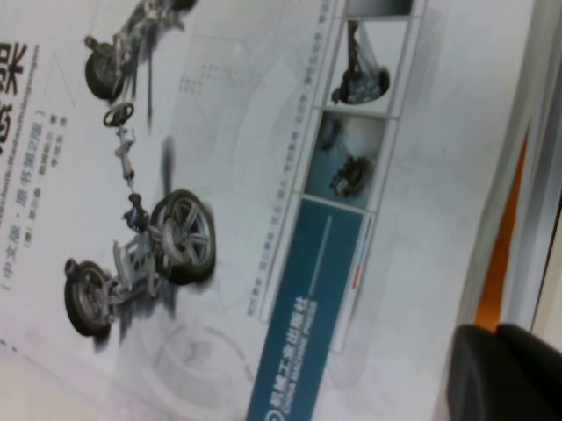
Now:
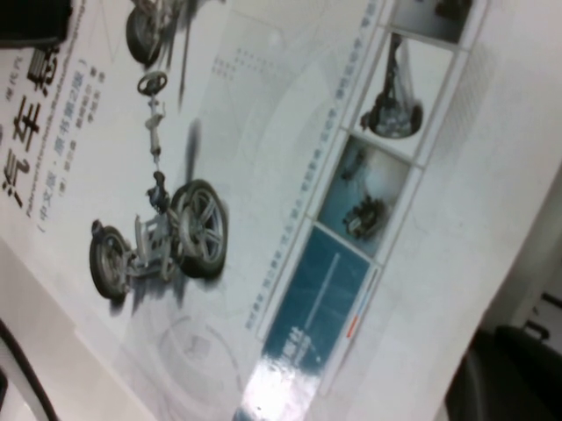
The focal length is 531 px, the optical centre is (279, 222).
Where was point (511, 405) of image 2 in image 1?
on the gripper
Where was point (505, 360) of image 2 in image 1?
on the gripper
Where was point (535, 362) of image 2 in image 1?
on the gripper
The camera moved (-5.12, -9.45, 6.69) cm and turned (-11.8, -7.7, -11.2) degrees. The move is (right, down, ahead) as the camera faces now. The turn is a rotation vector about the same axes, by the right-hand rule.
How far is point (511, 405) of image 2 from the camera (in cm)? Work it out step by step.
Same point in image 1: it moves with the camera, so can't triangulate
Depth by eye: about 8.3 cm
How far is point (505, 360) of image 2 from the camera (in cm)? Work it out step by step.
Same point in image 1: it moves with the camera, so can't triangulate
Depth by eye: about 9.7 cm
